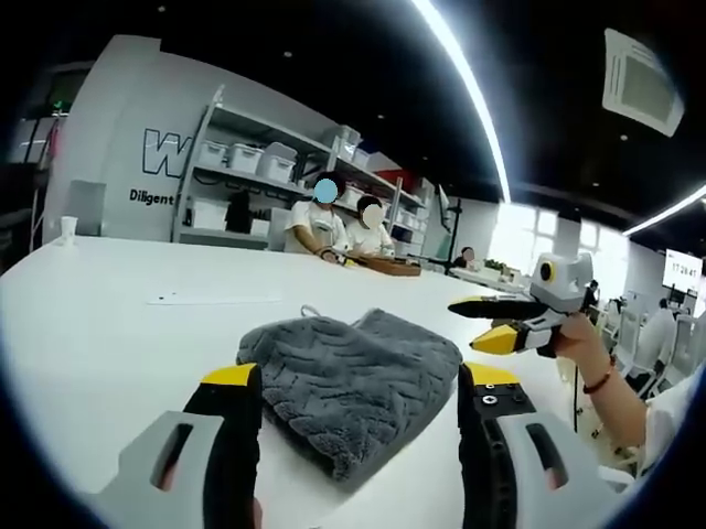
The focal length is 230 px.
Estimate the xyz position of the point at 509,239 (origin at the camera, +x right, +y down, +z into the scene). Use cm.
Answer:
(367.5, -58.9, 477.0)

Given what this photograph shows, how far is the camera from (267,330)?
20.4 centimetres

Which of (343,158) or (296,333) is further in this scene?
(343,158)

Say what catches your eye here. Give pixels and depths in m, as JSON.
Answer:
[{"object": "grey towel", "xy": [354, 375], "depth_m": 0.190}]

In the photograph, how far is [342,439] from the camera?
0.12 m

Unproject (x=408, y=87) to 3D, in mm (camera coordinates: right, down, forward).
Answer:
(619, -2115, 2164)

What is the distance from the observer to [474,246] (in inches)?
206.23

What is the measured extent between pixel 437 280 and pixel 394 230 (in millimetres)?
3316

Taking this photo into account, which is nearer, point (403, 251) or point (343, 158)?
point (343, 158)

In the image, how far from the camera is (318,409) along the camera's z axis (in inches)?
5.55

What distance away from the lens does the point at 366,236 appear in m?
1.89

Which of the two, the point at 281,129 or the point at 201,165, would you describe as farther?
the point at 281,129

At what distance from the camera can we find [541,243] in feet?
14.08

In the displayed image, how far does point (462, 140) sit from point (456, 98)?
43.02 inches

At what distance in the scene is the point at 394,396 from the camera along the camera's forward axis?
166 millimetres

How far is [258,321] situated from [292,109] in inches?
124.94

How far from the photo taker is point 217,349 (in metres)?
0.24

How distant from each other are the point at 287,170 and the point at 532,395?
7.918 ft
